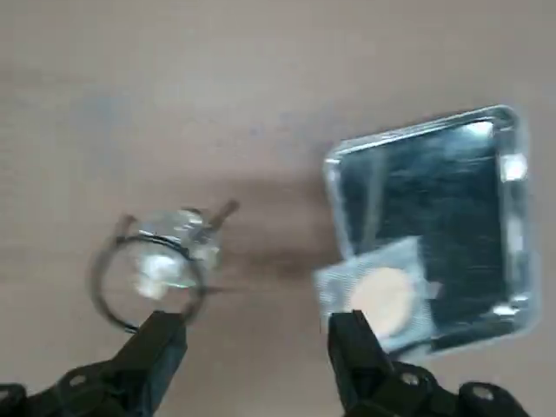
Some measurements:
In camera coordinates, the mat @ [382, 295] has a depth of 38 cm.
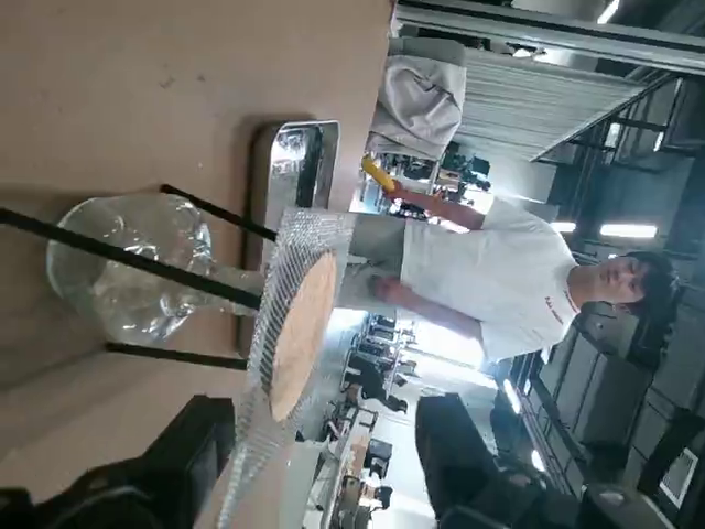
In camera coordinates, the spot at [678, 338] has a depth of 384 cm.
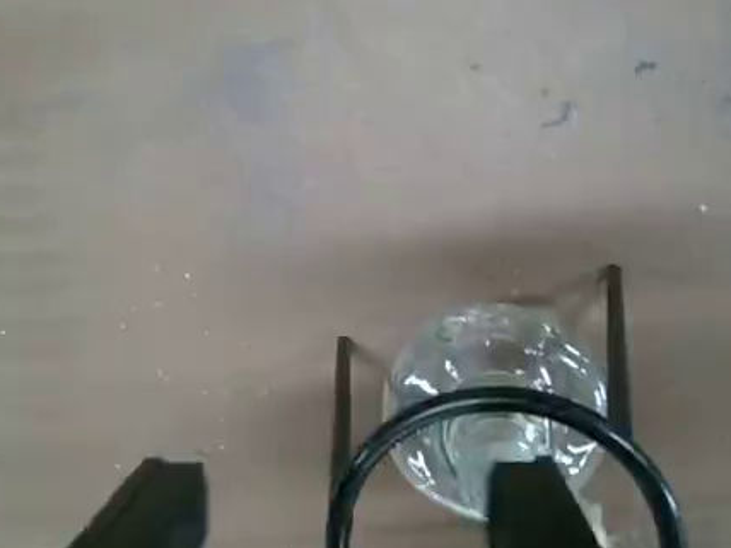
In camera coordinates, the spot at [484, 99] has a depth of 25 cm.
